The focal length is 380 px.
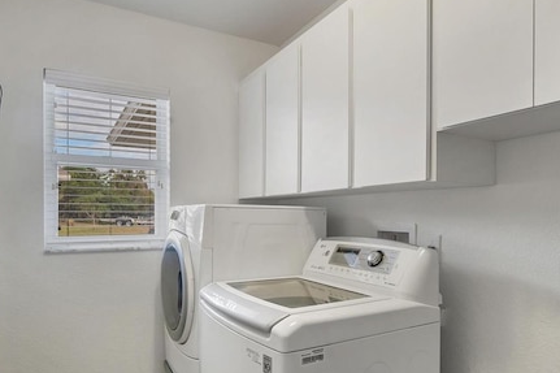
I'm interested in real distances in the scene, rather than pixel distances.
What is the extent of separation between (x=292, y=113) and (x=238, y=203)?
917mm

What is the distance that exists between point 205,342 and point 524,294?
118cm

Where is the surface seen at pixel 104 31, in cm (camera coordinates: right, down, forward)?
(-105, -91, 233)

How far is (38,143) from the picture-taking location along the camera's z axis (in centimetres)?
211

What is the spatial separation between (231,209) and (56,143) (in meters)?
1.19

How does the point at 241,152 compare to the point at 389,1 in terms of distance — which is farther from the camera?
the point at 241,152

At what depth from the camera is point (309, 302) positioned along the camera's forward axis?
137 cm

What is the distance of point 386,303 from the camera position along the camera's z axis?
125 centimetres

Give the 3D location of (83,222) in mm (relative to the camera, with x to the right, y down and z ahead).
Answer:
(-1171, 223, 2231)

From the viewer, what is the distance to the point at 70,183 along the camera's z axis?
7.28 feet

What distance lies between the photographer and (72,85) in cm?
224

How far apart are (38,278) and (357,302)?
1.80 metres

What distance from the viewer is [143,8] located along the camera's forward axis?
2371 mm

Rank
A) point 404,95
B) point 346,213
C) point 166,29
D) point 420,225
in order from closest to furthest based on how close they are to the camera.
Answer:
1. point 404,95
2. point 420,225
3. point 346,213
4. point 166,29

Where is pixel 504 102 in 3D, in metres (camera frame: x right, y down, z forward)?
(0.59, -0.22, 1.01)

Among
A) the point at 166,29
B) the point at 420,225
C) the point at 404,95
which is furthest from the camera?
the point at 166,29

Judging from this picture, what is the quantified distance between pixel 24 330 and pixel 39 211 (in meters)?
0.66

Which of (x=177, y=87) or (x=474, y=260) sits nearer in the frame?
(x=474, y=260)

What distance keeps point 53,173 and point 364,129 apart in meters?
1.77

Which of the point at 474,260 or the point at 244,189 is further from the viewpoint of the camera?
the point at 244,189

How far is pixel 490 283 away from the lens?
135 cm

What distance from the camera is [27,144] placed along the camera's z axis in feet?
6.84

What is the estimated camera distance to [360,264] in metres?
1.56
